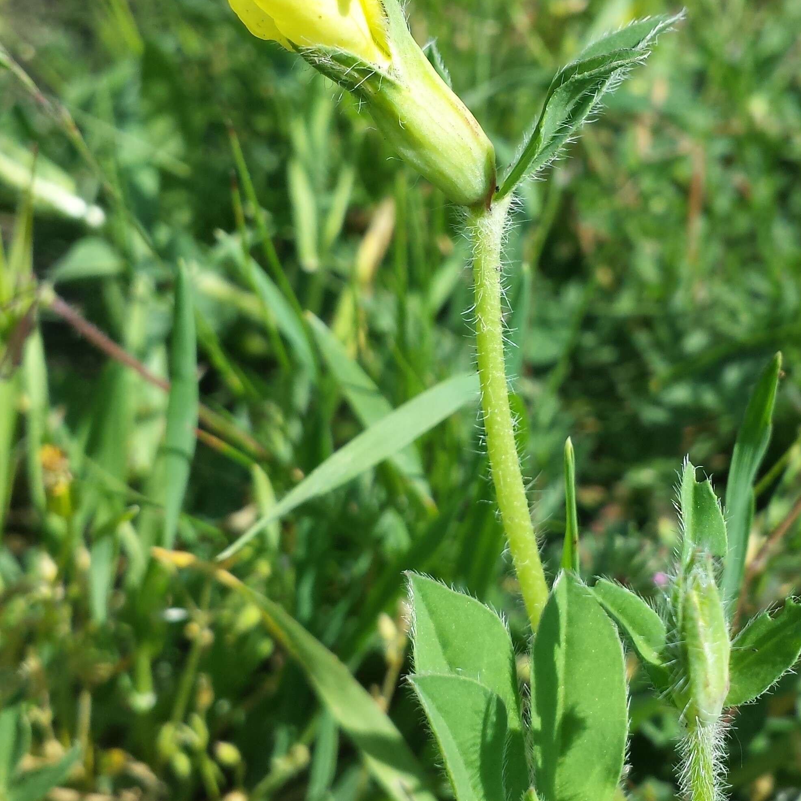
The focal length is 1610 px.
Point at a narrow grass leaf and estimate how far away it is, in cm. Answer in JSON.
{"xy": [181, 405], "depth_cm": 14.2}
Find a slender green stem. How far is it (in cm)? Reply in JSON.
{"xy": [501, 407], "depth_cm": 10.3}
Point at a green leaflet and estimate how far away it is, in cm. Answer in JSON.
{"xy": [474, 724], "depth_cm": 10.1}
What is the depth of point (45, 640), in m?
0.156
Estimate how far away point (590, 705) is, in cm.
10.3
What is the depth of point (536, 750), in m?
0.104
